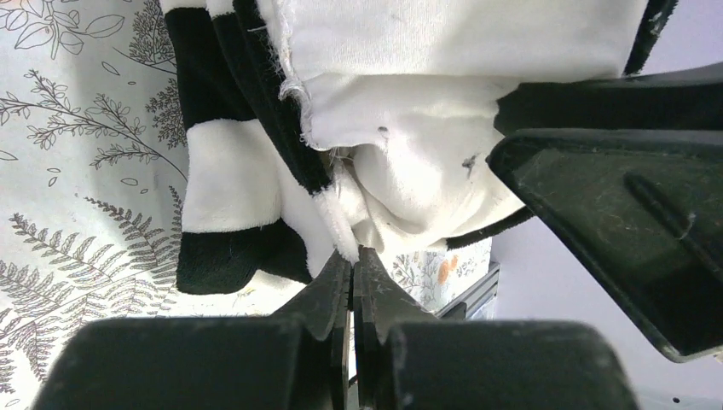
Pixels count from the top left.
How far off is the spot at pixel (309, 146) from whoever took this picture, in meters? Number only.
0.136
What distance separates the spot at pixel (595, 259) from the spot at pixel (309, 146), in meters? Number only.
0.101
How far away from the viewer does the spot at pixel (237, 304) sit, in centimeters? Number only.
27.5
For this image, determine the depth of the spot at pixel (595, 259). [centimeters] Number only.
10.7
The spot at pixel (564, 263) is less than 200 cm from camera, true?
yes
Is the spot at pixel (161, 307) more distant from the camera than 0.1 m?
yes
